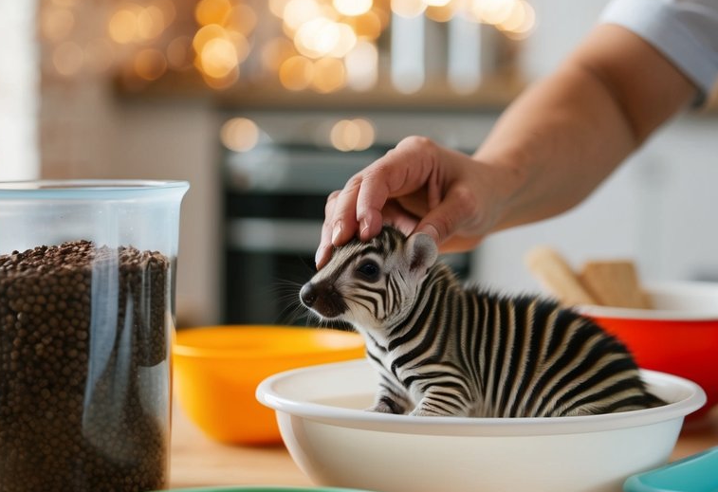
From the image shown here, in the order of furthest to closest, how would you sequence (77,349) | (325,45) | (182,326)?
(325,45), (182,326), (77,349)

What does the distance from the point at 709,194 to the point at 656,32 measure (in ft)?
7.08

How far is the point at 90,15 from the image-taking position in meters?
3.77

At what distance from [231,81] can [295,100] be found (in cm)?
45

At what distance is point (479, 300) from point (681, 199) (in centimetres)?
268

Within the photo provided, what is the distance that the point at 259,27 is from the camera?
15.4 ft

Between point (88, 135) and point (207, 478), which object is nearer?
point (207, 478)

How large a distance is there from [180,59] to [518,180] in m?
3.44

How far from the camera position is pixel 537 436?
74cm

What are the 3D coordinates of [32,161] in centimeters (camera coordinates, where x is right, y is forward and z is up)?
(-99, 350, 26)

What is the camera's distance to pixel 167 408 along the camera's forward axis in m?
0.87

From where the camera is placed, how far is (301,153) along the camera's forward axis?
376 centimetres

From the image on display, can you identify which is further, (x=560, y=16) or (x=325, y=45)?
(x=325, y=45)

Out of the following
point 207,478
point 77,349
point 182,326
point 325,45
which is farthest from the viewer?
point 325,45

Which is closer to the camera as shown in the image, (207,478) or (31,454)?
(31,454)

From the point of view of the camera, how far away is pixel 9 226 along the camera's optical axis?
2.70 feet

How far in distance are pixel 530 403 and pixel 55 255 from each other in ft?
1.25

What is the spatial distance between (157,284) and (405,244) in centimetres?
19

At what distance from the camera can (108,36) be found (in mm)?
3900

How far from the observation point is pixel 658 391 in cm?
97

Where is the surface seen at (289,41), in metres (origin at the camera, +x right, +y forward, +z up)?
(-0.28, 4.61, 0.84)

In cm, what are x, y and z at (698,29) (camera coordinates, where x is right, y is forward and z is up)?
(43, 139, 27)

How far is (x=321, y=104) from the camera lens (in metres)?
3.72
